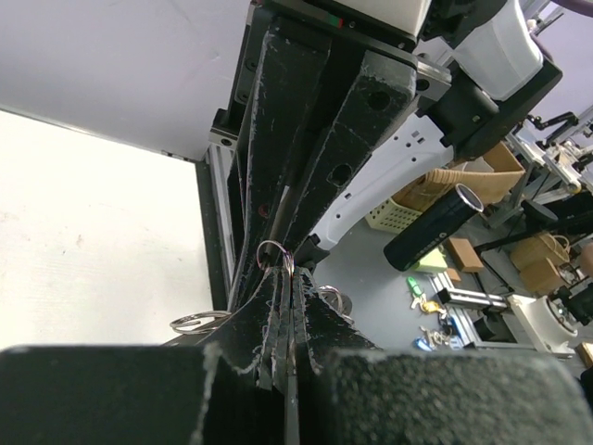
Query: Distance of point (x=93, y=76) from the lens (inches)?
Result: approx. 23.4 in
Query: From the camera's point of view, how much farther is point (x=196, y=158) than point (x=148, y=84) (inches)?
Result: approx. 5.2 in
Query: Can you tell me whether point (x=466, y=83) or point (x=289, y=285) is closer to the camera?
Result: point (x=289, y=285)
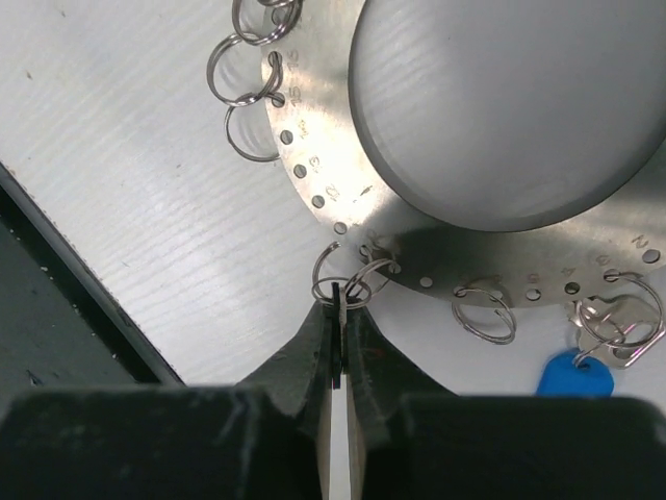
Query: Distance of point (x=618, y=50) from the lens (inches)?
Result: approx. 4.5 in
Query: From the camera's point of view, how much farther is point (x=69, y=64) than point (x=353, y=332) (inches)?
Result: approx. 2.0 in
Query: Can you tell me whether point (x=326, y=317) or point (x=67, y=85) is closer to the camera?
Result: point (x=326, y=317)
